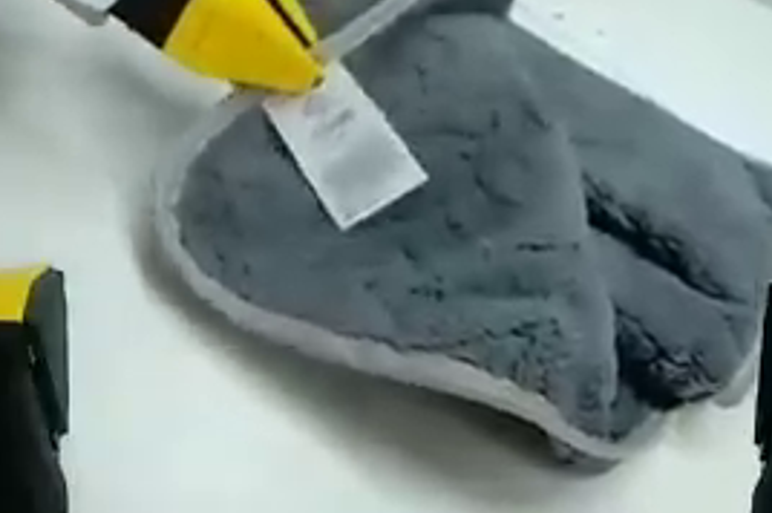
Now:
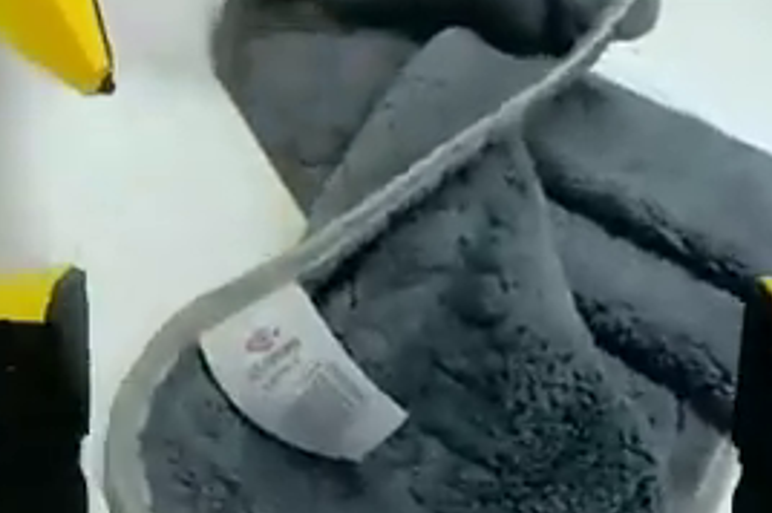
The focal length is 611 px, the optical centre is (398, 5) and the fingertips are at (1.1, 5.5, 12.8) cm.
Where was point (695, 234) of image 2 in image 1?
[640, 212]
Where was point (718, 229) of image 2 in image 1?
[663, 209]
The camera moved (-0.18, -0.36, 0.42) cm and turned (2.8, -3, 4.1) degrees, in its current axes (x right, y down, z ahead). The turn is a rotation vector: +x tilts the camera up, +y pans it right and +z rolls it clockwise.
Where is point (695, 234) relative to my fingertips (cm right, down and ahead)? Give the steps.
Match in image 1: (640, 212)
Lens distortion: too large to triangulate
Estimated depth ≈ 18.2 cm
Right of the camera ≈ 10.2 cm
Down from the camera ≈ 7.9 cm
From the fingertips = (right, down, depth) − fingertips = (10.2, 7.9, 18.2) − (1.1, 5.5, 12.8) = (9.1, 2.4, 5.4) cm
Between the fingers? no
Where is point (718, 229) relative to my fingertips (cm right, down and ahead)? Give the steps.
Match in image 1: (663, 209)
Lens distortion: too large to triangulate
Estimated depth ≈ 18.6 cm
Right of the camera ≈ 11.4 cm
Down from the camera ≈ 8.0 cm
From the fingertips = (right, down, depth) − fingertips = (11.4, 8.0, 18.6) − (1.1, 5.5, 12.8) = (10.3, 2.5, 5.8) cm
Between the fingers? no
